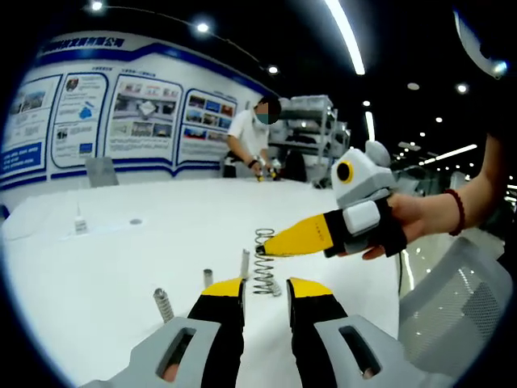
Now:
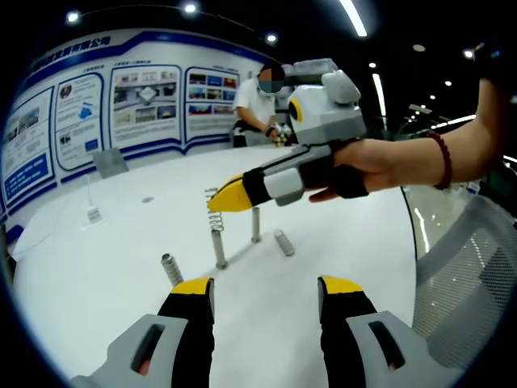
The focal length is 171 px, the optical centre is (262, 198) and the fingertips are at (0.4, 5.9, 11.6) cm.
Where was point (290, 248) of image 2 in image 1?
[277, 289]
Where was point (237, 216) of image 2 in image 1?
[225, 254]
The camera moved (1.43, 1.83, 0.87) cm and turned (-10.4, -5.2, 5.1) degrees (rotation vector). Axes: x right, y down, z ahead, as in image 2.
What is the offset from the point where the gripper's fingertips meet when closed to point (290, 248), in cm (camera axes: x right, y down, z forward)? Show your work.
In image 1: (277, 289)
Lens distortion: small
With the camera's turn undone = (277, 289) rotated by (10.4, 5.2, -5.1) degrees = (297, 251)
Disparity in x = 297 - 290 = 7 px, too small to triangulate
Estimated depth ~ 24.3 cm
Right of the camera ~ 4.0 cm
Down from the camera ~ 7.5 cm
From the fingertips = (right, down, depth) - fingertips = (4.0, 7.5, 24.3) - (0.4, 5.9, 11.6) = (3.6, 1.6, 12.7) cm
Is that point where the fingertips would close? no
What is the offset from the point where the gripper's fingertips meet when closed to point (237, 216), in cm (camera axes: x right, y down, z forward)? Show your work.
In image 1: (225, 254)
Lens distortion: small
With the camera's turn undone = (225, 254) rotated by (10.4, 5.2, -5.1) degrees = (246, 223)
Disparity in x = 246 - 237 = 9 px, too small to triangulate
Estimated depth ~ 34.8 cm
Right of the camera ~ -5.3 cm
Down from the camera ~ 3.7 cm
From the fingertips = (right, down, depth) - fingertips = (-5.3, 3.7, 34.8) - (0.4, 5.9, 11.6) = (-5.7, -2.2, 23.2) cm
Is that point where the fingertips would close? no
